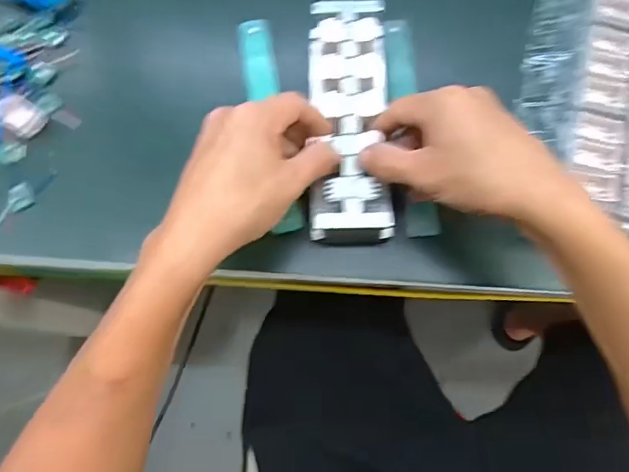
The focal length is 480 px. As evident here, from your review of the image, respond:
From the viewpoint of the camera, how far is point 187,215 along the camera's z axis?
273mm

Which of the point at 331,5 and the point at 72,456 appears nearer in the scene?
the point at 72,456

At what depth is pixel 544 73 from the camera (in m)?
0.38

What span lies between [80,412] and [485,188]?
254 mm

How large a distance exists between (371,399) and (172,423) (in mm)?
678

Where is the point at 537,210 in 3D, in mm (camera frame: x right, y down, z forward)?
(124, -14, 264)

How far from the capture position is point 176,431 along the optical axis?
1.05m

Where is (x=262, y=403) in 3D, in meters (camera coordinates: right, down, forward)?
(-0.056, 0.182, 0.534)

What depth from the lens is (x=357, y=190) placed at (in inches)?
13.45

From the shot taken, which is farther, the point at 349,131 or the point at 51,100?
the point at 51,100

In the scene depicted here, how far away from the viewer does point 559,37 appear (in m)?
0.38

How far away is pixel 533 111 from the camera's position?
0.37 metres

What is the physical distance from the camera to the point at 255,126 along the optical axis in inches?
11.40

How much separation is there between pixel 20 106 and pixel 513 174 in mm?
397

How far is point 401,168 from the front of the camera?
317 millimetres

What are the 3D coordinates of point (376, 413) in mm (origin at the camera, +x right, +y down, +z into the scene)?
(66, 189, 518)

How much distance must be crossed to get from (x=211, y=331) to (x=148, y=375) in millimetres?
821

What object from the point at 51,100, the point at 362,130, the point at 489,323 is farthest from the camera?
the point at 489,323

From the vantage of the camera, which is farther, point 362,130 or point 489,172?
point 362,130

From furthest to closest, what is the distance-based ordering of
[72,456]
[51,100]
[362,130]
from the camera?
1. [51,100]
2. [362,130]
3. [72,456]

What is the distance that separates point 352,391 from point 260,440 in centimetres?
10.9

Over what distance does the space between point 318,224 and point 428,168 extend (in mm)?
86

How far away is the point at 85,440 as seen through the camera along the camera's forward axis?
261 millimetres
